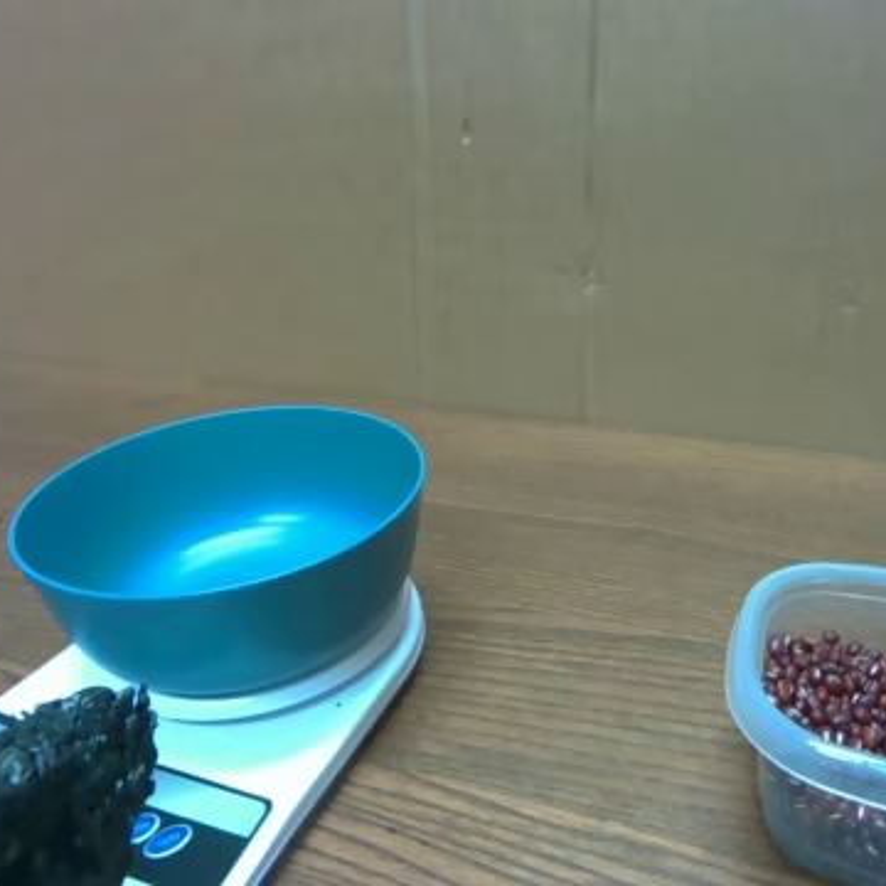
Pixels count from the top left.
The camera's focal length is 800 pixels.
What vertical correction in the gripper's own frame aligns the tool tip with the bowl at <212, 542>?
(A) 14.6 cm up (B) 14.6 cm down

B

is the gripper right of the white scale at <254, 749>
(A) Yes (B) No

A

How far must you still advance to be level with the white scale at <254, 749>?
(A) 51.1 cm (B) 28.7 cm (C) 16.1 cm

C

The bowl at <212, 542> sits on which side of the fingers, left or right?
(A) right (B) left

B

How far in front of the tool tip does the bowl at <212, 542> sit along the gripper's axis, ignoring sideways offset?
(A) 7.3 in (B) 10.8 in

B

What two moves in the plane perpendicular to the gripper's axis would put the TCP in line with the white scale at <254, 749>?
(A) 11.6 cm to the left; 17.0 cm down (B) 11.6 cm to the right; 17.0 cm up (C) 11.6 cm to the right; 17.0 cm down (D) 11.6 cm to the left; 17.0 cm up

A

